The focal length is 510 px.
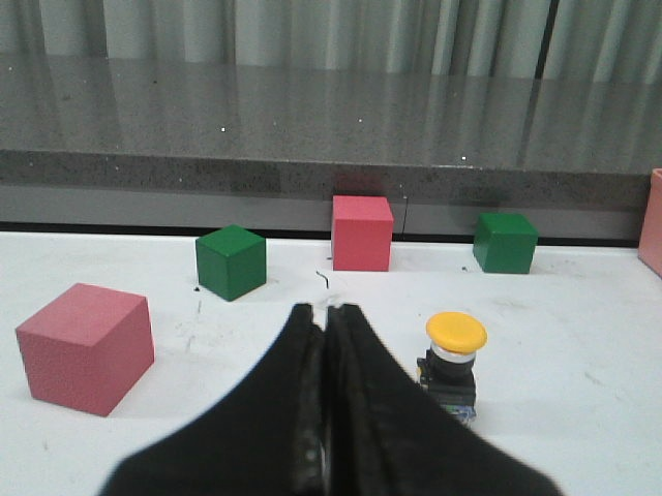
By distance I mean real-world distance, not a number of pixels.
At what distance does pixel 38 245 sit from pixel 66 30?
731 mm

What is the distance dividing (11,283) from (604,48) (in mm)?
1201

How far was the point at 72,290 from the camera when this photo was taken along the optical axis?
0.374m

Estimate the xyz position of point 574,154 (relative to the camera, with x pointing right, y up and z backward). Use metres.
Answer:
(0.296, 0.086, -0.623)

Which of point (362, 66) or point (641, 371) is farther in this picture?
point (362, 66)

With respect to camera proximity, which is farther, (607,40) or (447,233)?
(607,40)

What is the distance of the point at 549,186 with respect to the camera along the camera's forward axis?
1.873ft

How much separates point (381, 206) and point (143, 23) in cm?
83.8

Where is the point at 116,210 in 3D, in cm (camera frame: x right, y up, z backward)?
(-24.5, 1.7, -58.0)

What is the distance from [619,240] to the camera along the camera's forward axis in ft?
2.023

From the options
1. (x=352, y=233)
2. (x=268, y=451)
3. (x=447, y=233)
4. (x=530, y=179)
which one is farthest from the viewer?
(x=447, y=233)

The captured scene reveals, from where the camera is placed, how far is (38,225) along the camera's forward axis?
588 mm

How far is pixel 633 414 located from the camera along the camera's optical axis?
367 mm

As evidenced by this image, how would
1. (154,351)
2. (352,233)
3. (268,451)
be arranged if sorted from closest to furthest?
(268,451) → (154,351) → (352,233)

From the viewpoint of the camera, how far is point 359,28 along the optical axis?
1.135 metres

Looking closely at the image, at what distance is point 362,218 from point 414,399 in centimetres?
43.4

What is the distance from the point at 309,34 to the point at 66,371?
960mm

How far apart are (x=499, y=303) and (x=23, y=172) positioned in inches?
20.37

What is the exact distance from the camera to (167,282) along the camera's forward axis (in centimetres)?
49.8

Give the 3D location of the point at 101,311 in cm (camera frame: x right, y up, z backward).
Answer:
(-15.8, -6.0, -35.2)

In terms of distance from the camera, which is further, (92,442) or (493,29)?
(493,29)

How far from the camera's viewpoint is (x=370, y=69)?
1169 mm

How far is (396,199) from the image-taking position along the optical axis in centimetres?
57.7
